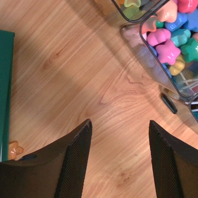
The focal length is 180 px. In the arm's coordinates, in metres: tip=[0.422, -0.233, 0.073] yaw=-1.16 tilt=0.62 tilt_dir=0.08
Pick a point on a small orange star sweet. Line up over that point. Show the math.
Small orange star sweet: at (14, 149)
Where the gripper would land: (108, 102)
Offset right in the picture ~ -0.105 m
Offset up in the picture ~ -0.047 m
Picture right, in the arm's axes = (cos(yaw), sin(yaw)) = (cos(-1.16), sin(-1.16)) = (0.399, -0.917)
Picture up, in the arm's axes = (-sin(yaw), cos(yaw)) = (0.917, 0.399)
Move = offset right * picture right + offset up * picture up = -0.105 * (0.399, -0.917) + (-0.047) * (0.917, 0.399) = (-0.085, 0.078) m
New position = tip + move = (0.422, -0.233) + (-0.085, 0.078) = (0.337, -0.155) m
Length of the move = sqrt((-0.085)**2 + 0.078**2) = 0.115 m
Lined up before the move (within 0.02 m)? 0.115 >= 0.02, so no
